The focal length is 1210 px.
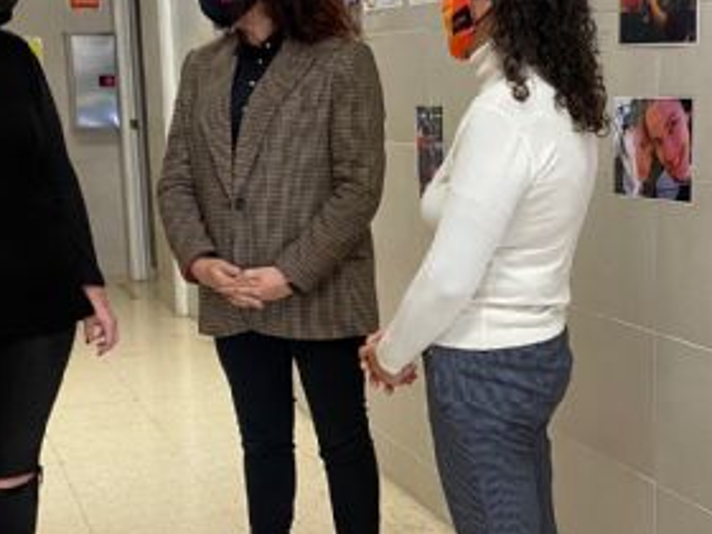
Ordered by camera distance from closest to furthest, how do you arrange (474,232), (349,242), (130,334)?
(474,232) < (349,242) < (130,334)

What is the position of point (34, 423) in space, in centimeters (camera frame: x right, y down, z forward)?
(-61, 30, 244)

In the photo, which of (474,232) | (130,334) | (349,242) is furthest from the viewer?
(130,334)

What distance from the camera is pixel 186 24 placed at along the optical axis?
20.8 feet

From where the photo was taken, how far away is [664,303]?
2243mm

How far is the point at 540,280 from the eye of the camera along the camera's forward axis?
1833mm

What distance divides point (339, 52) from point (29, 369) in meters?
0.84

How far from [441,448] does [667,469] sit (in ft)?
1.87

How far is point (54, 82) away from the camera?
7942 mm

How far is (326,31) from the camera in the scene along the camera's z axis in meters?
2.42

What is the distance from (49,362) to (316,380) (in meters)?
0.50

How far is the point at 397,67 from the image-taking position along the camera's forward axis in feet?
11.5

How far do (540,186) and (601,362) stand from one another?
83 centimetres

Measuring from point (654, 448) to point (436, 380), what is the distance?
637 millimetres

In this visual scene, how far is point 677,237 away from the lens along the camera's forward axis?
219 cm

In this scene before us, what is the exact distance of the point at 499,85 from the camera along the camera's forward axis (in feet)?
5.89

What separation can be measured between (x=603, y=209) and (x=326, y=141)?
1.89 feet

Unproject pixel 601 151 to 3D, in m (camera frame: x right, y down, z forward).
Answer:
(0.50, -0.24, 2.43)

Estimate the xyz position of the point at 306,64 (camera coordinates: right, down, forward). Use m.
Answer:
(-0.09, -0.39, 2.40)

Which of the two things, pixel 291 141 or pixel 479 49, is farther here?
pixel 291 141

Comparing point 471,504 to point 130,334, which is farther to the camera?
point 130,334

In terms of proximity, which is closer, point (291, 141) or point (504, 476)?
point (504, 476)

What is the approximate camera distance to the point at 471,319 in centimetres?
185
